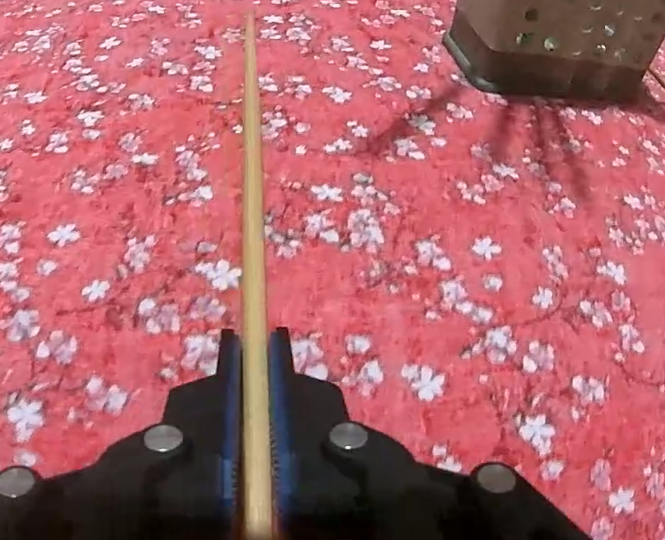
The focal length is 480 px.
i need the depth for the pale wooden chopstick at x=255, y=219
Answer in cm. 13.5 centimetres
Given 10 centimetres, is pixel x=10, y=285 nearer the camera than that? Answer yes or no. no
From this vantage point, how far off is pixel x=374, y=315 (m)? 0.143 metres
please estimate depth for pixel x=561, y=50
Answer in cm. 21.0 centimetres
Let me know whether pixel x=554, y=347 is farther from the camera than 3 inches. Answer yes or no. yes
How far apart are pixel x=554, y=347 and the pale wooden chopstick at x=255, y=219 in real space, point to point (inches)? 4.1 inches
